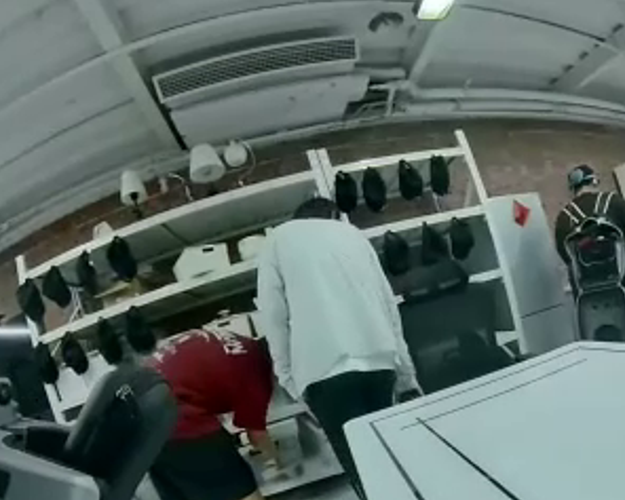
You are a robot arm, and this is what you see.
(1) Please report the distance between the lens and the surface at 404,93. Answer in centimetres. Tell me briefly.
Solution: Close to 262 centimeters.
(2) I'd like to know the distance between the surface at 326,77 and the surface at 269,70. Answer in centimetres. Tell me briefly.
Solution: Approximately 43 centimeters.
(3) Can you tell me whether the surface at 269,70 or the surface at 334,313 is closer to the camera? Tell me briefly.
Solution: The surface at 334,313, I think.
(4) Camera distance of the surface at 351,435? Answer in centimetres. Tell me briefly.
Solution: About 47 centimeters from the camera.
